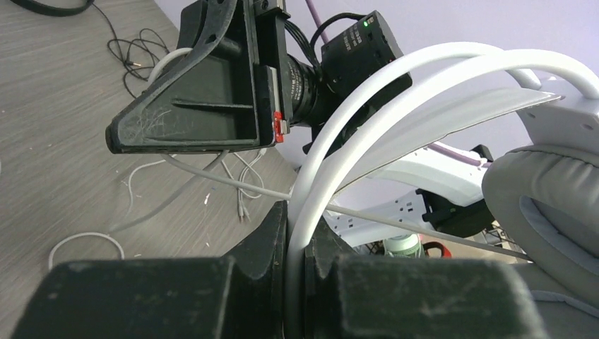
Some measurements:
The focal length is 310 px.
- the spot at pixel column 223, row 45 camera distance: 18 cm
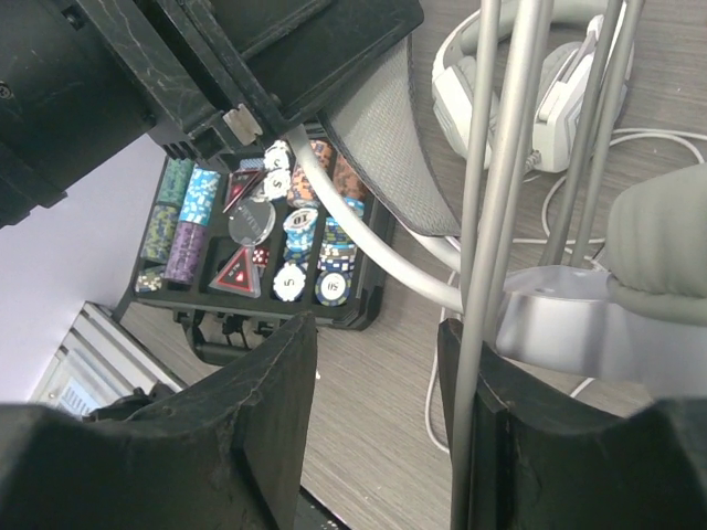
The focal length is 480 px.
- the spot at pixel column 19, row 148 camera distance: 12 cm
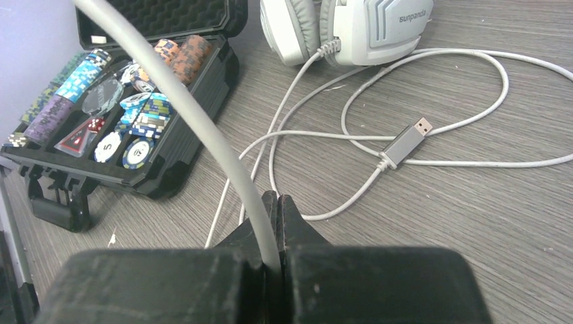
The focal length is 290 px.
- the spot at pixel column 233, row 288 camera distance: 4 cm
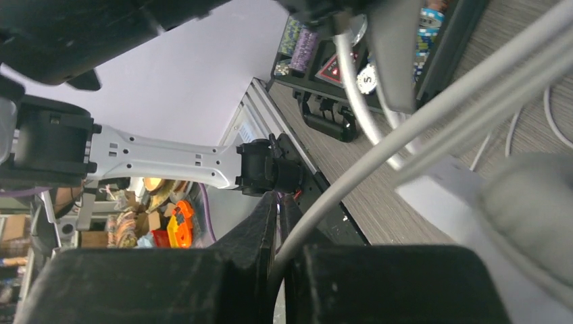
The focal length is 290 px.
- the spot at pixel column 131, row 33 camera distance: 11 cm
